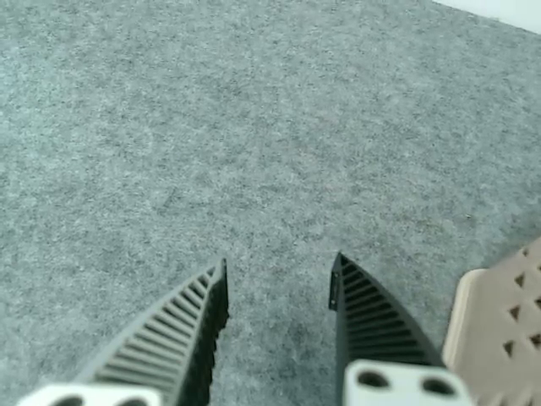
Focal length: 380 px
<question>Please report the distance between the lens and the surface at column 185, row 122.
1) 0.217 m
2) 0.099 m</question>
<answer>1</answer>
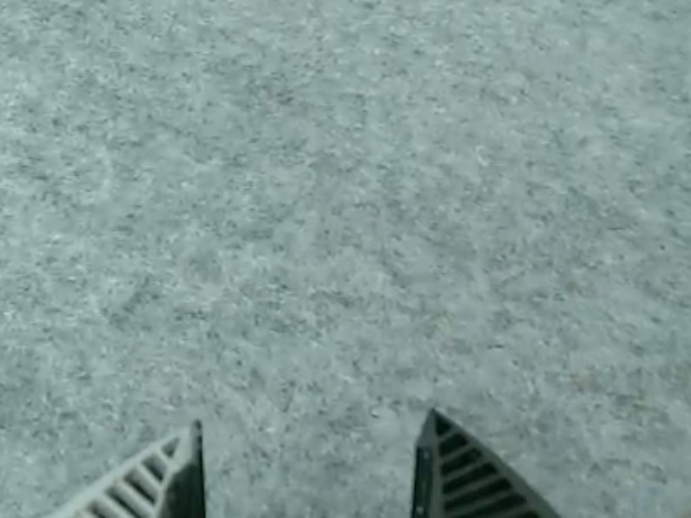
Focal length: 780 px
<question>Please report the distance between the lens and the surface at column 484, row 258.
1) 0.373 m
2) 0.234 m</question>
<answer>2</answer>
